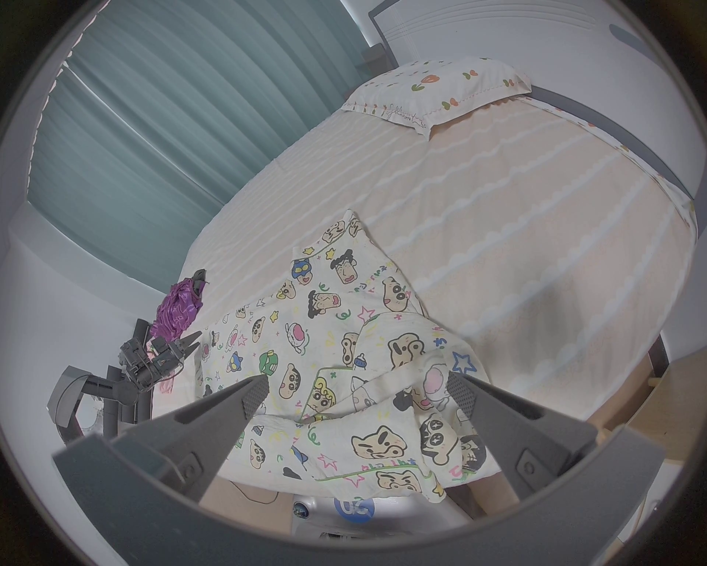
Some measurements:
### I'm trying to tell which is farther from the camera, the surface at column 250, row 145 or the surface at column 436, row 374.
The surface at column 250, row 145.

### Measured from the camera, is the surface at column 500, row 321 farther than the surface at column 238, row 350?
No.

### From the camera, how far is the surface at column 230, row 275?
Around 53.3 centimeters.

### Along the viewing direction, how far away is the surface at column 336, row 292?
Around 28.4 centimeters.

### The surface at column 230, row 275 from the surface at column 336, row 292, distance?
Around 43.7 centimeters.

### Can you tell how far the surface at column 347, row 128 is from the camera?
Around 61.3 centimeters.

